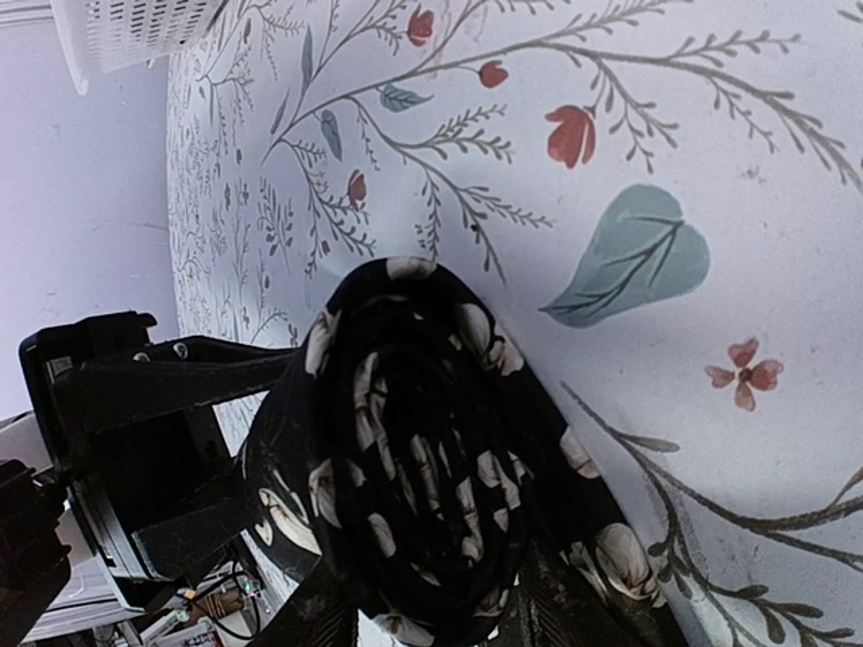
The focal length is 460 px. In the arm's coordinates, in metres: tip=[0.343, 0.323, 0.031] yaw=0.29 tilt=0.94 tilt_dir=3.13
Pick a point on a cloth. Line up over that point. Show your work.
Cloth: pixel (409, 452)
Going straight down, the gripper lands at: (505, 521)
Error right in the image ~ -0.005 m
Error up in the image ~ 0.026 m
Image right, in the arm's axes = (cos(yaw), sin(yaw)) = (cos(0.29), sin(0.29)) = (0.958, 0.286)
Image up, in the arm's axes = (-sin(yaw), cos(yaw)) = (-0.286, 0.958)
Move = error right * image right + error up * image up = -0.005 * (0.958, 0.286) + 0.026 * (-0.286, 0.958) = (-0.012, 0.023) m
Target = tip + move = (0.343, 0.323) + (-0.012, 0.023) = (0.331, 0.346) m
Length of the move = sqrt((-0.012)**2 + 0.023**2) = 0.026 m
Already lined up (within 0.02 m)? 0.026 >= 0.02, so no
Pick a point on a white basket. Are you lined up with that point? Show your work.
White basket: pixel (105, 34)
Going straight down, the gripper lands at: (505, 521)
Error right in the image ~ -0.233 m
Error up in the image ~ 0.209 m
Image right, in the arm's axes = (cos(yaw), sin(yaw)) = (cos(0.29), sin(0.29)) = (0.958, 0.286)
Image up, in the arm's axes = (-sin(yaw), cos(yaw)) = (-0.286, 0.958)
Move = error right * image right + error up * image up = -0.233 * (0.958, 0.286) + 0.209 * (-0.286, 0.958) = (-0.283, 0.134) m
Target = tip + move = (0.343, 0.323) + (-0.283, 0.134) = (0.060, 0.457) m
Length of the move = sqrt((-0.283)**2 + 0.134**2) = 0.313 m
Lined up (within 0.02 m)? 0.313 >= 0.02, so no
